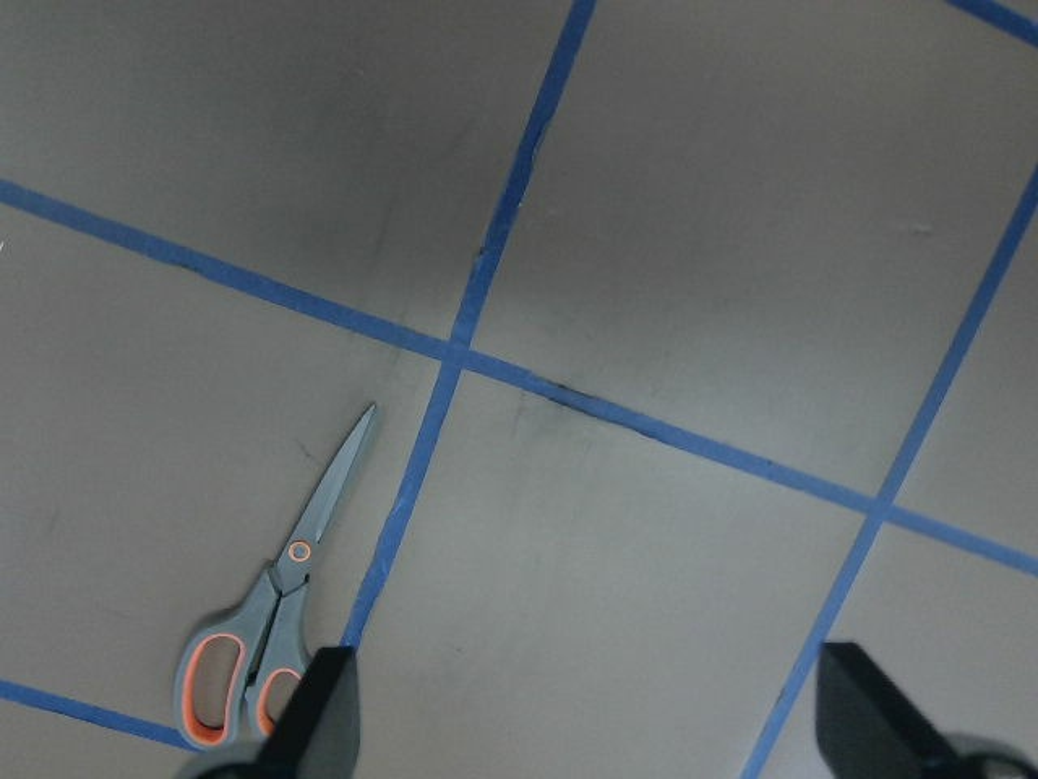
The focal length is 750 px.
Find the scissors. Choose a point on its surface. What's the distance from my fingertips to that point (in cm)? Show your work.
Where the fingertips would meet: at (581, 662), depth ≈ 16.0 cm
Scissors: at (261, 628), depth ≈ 37.8 cm
Ahead = object depth − fingertip depth = 37.8 − 16.0 = 21.8 cm
Right of the fingertips ≈ -14.5 cm
Down from the fingertips ≈ 6.3 cm
Straight-line distance = √(ahead² + right² + down²) = √(21.8² + (-14.5)² + 6.3²) = 26.9 cm
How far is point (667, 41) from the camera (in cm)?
34.3
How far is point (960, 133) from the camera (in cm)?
36.2
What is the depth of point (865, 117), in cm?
35.7
